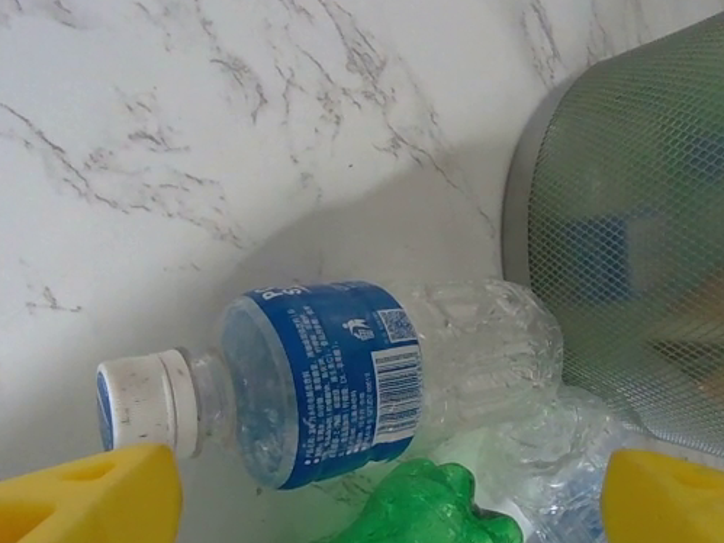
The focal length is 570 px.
**Let me know the depth of the bin at x=707, y=214.**
195 millimeters

**Estimate depth: the crosswise blue-labelled bottle at x=322, y=388.**
157 millimeters

**Depth to pixel x=521, y=96, please.**
297 millimeters

**What depth would a depth sensor at the camera report for pixel x=517, y=337?**
209 millimeters

